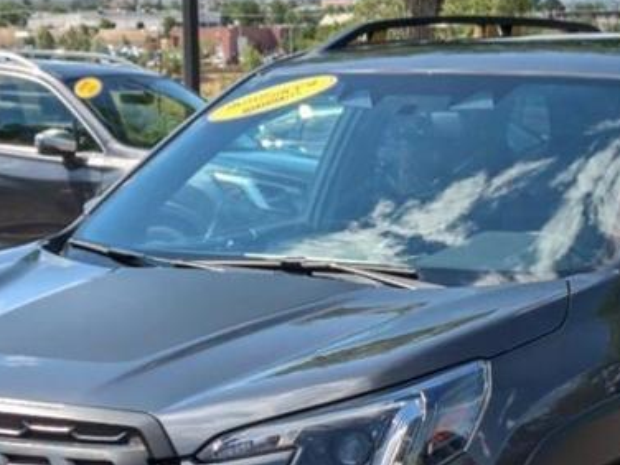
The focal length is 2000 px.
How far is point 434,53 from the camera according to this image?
575 centimetres

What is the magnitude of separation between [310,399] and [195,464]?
0.26 metres

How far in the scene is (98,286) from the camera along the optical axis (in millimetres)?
4903

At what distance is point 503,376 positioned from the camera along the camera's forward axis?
13.7 ft

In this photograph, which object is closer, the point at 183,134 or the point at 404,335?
the point at 404,335

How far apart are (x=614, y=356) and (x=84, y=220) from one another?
1787 millimetres

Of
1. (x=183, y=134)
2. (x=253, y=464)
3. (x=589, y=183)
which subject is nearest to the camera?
(x=253, y=464)

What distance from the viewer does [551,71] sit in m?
5.41

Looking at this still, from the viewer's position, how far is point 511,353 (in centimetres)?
425

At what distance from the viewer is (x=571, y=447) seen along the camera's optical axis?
4.24m

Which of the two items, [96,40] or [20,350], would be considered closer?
[20,350]

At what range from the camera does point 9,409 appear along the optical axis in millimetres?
4003

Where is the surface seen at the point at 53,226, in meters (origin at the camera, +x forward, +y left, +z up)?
(13.88, 1.76, 0.04)

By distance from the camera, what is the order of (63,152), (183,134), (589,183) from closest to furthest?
(589,183), (183,134), (63,152)

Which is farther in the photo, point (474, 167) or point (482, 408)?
point (474, 167)

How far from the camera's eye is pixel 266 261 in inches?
198

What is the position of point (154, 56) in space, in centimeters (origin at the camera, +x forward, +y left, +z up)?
(4651, 358, 403)

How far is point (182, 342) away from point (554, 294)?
2.84 feet

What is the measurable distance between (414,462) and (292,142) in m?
1.85

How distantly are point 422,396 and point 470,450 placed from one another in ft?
0.48

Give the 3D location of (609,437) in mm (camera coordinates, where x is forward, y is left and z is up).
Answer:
(4386, -660, -452)

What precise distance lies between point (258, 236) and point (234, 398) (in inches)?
50.6

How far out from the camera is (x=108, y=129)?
1392cm
